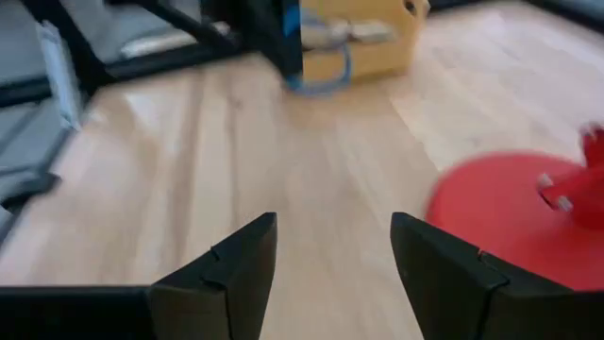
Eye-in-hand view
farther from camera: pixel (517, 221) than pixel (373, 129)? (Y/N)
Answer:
N
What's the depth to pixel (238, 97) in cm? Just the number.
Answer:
42.1
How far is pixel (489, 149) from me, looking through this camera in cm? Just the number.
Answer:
28.8
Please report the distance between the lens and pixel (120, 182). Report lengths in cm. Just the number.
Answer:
33.2
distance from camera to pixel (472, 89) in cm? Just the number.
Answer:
35.6
